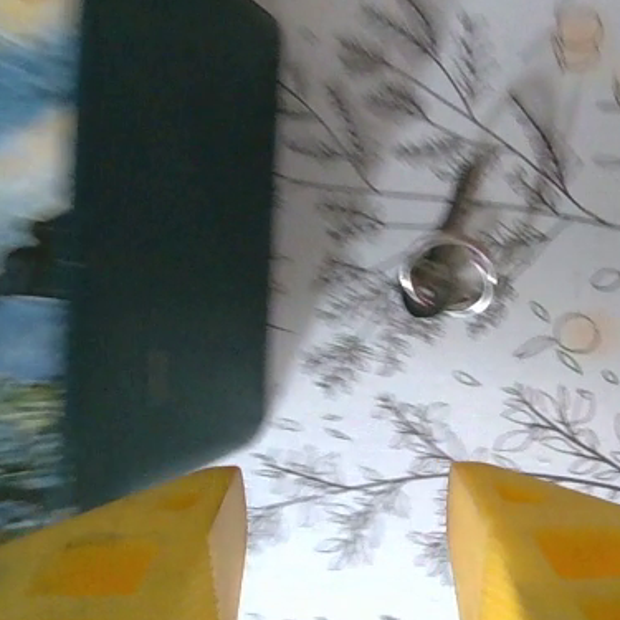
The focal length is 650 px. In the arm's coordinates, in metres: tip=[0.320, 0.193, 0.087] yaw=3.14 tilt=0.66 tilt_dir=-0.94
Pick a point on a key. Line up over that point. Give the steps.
Key: pixel (453, 257)
Going straight down, the gripper lands at: (463, 417)
Offset right in the picture ≈ 0.000 m
Offset up in the picture ≈ 0.039 m
Picture right, in the arm's axes = (cos(yaw), sin(yaw)) = (cos(3.14), sin(3.14)) = (-1.000, 0.002)
Picture up, in the arm's axes = (-sin(yaw), cos(yaw)) = (-0.002, -1.000)
Move = offset right × picture right + offset up × picture up = 0.000 × (-1.000, 0.002) + 0.039 × (-0.002, -1.000) = (0.000, -0.039) m
New position = tip + move = (0.320, 0.193) + (0.000, -0.039) = (0.320, 0.154) m
Distance to move = √(0.000² + (-0.039)²) = 0.039 m
Lined up before the move (within 0.02 m)? 0.039 ≥ 0.02, so no
